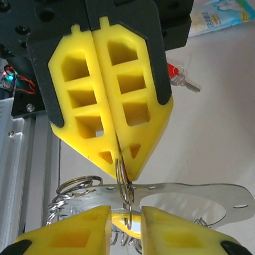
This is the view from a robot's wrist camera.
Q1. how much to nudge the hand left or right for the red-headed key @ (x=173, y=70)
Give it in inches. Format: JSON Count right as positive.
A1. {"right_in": 3.0}

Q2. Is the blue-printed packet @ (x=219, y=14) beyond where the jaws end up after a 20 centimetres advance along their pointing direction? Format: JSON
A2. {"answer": true}

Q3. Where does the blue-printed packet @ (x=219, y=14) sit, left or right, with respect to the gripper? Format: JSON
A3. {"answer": "right"}

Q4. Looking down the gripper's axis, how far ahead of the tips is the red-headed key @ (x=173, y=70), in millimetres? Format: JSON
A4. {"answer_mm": 301}

